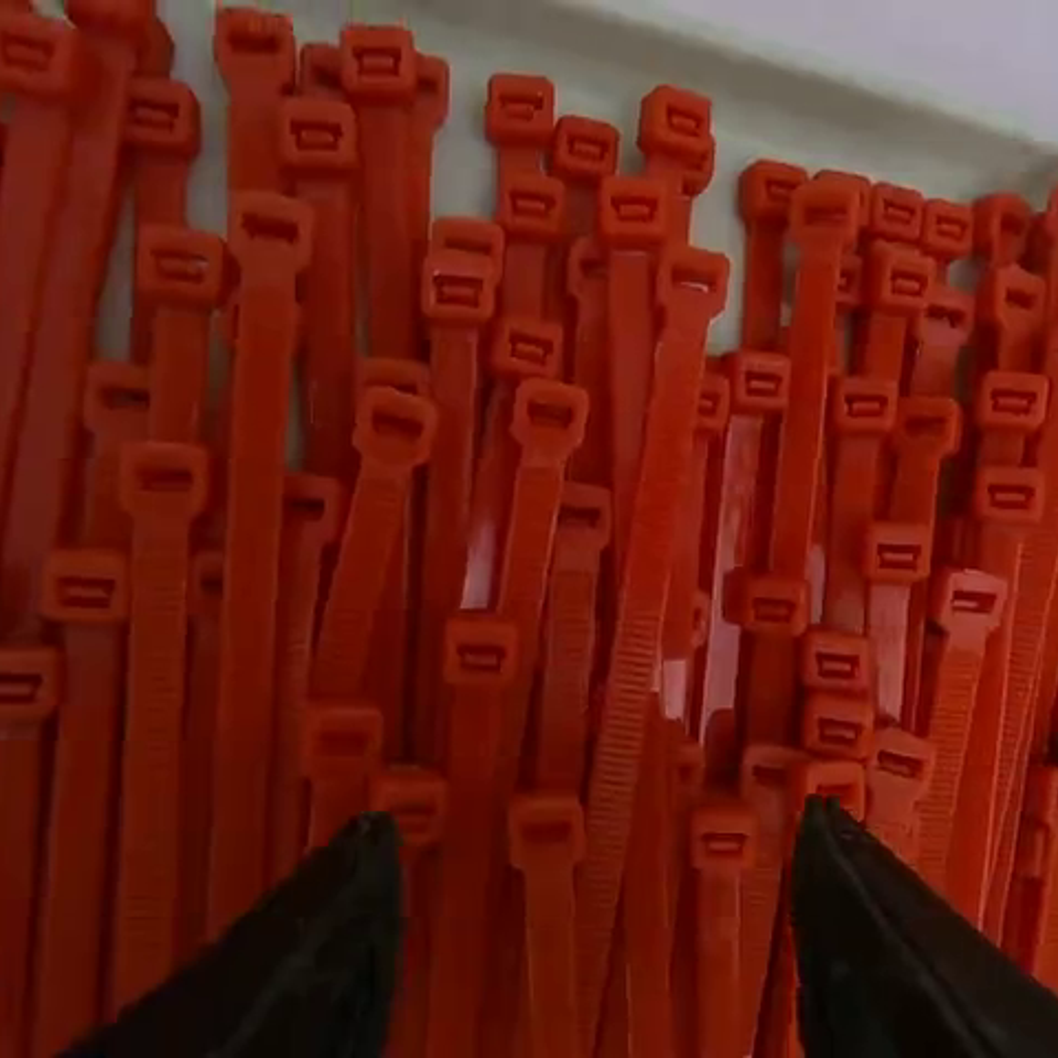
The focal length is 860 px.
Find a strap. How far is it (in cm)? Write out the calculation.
Location: (318, 126)
Edge pixels: (317, 101), (336, 475)
Span in pixels = √((336 − 317)² + (475 − 101)²) = 374 px
Actual span ≈ 4.5 cm
Distance = focal length × actual span ÷ span in pixels = 860 × 4.5 ÷ 374 = 10.3 cm
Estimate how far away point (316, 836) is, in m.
0.10
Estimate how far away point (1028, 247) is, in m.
0.14
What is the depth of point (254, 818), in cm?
10.1
